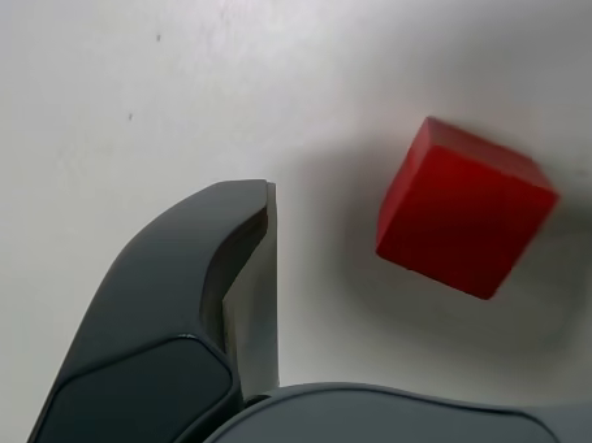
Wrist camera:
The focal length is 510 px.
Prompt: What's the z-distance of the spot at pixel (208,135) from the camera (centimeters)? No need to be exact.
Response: Approximately 19 centimeters.

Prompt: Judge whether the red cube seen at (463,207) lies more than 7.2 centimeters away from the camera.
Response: Yes.

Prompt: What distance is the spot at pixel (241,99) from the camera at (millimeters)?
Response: Approximately 186 millimeters.

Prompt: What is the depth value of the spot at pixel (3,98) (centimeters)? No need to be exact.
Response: Approximately 21 centimeters.

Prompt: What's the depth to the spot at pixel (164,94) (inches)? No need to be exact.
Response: Approximately 8 inches.

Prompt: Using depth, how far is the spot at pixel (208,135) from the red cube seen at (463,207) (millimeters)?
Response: Approximately 98 millimeters.

